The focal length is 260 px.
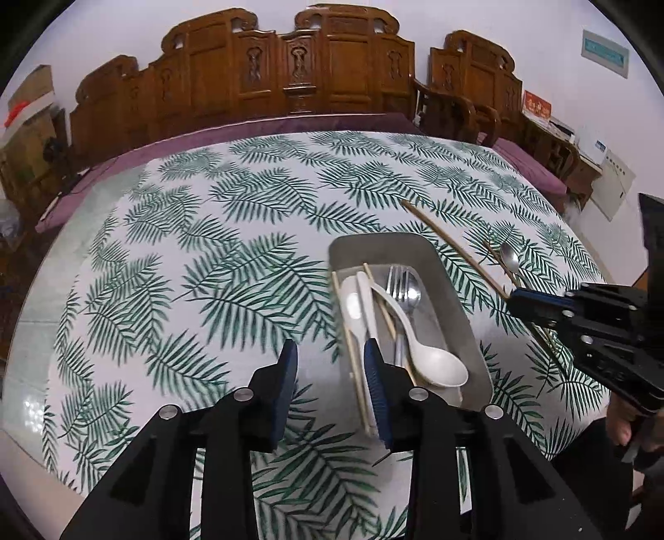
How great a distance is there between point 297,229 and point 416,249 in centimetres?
16.8

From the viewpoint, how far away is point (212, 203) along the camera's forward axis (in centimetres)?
39.9

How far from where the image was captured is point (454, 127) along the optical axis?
0.756m

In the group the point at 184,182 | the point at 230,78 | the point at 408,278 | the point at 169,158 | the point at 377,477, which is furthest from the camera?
the point at 230,78

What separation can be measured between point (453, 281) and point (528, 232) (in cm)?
26.9

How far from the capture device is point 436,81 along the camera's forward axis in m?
0.992

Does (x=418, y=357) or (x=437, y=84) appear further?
(x=437, y=84)

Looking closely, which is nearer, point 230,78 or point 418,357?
point 418,357

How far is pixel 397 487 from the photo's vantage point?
168mm

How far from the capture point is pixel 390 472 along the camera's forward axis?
0.584ft

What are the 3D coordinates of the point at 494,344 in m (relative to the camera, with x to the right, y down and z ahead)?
(0.196, 0.075, 0.255)

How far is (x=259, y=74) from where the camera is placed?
2.952ft

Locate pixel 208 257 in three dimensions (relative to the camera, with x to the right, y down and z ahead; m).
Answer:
(-0.171, -0.034, 0.324)

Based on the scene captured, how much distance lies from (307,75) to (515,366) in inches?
53.42

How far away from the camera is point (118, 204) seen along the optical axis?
42.6 cm

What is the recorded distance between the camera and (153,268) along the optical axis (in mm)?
311

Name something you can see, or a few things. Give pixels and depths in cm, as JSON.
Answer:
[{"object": "grey metal tray", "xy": [457, 308], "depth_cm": 23.5}, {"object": "white soup spoon", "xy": [436, 368], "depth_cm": 22.0}, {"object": "white plastic fork", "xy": [366, 295], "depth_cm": 26.7}, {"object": "metal fork", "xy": [397, 279], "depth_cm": 29.1}]

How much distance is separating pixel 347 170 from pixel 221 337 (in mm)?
387
